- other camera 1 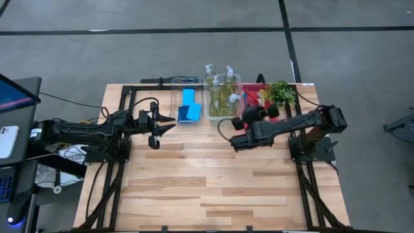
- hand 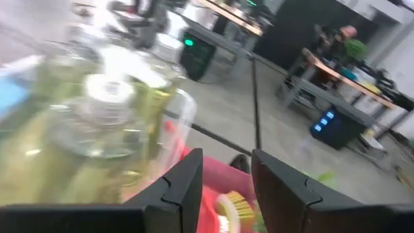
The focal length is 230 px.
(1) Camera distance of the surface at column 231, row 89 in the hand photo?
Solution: 10.6 ft
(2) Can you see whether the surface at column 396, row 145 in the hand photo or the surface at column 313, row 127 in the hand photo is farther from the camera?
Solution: the surface at column 396, row 145 in the hand photo
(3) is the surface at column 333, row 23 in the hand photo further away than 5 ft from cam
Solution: yes
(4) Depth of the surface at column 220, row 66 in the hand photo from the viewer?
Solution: 12.3 ft
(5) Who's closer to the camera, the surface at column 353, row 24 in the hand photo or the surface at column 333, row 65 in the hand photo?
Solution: the surface at column 333, row 65 in the hand photo
